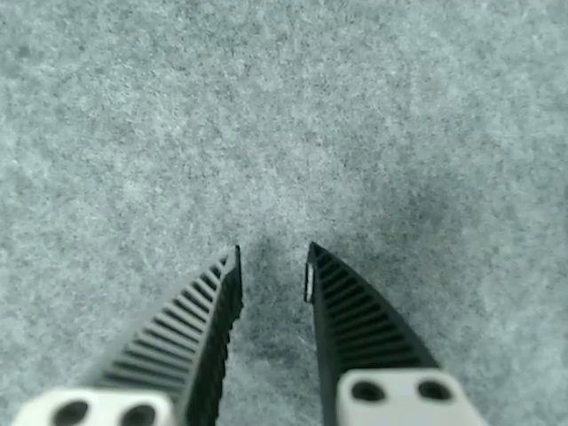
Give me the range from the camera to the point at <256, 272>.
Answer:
140 mm
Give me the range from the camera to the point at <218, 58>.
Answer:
137 mm
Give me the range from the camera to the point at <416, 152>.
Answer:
147 mm
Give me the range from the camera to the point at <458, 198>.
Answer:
150 mm
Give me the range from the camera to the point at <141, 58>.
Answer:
134 mm
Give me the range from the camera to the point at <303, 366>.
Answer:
145 mm
